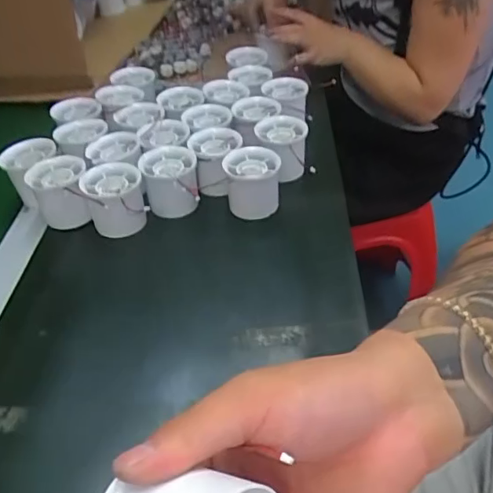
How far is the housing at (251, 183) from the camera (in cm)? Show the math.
Edges: (251, 146), (251, 220)
Actual size ≈ 7.5 cm
Size in the image = 220 − 146 = 74 px
Focal length ≈ 510 px
Depth = focal length × actual size ÷ size in the image = 510 × 7.5 ÷ 74 = 51.7 cm
